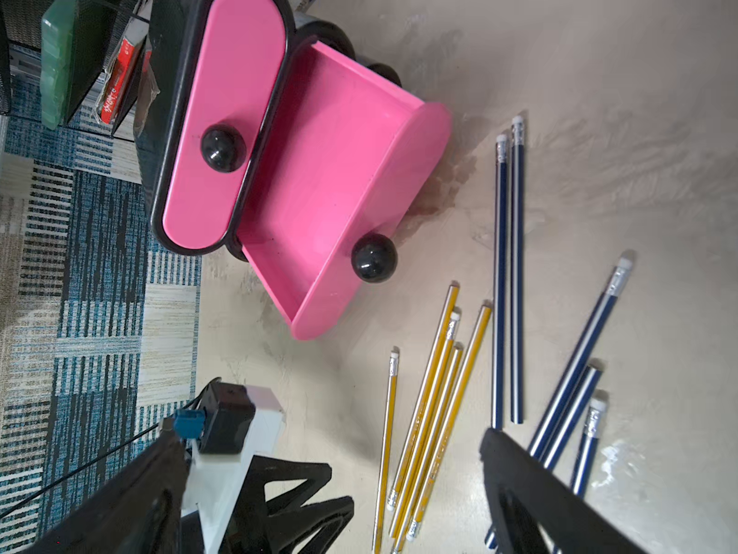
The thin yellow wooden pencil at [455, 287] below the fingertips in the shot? Nope.
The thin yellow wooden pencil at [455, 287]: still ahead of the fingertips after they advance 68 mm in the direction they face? Yep.
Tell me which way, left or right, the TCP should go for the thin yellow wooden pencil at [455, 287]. Right.
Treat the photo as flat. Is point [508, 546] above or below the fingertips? Below.
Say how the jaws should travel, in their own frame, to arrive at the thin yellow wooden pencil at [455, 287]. 95 mm right, then 29 mm down, then 152 mm forward.
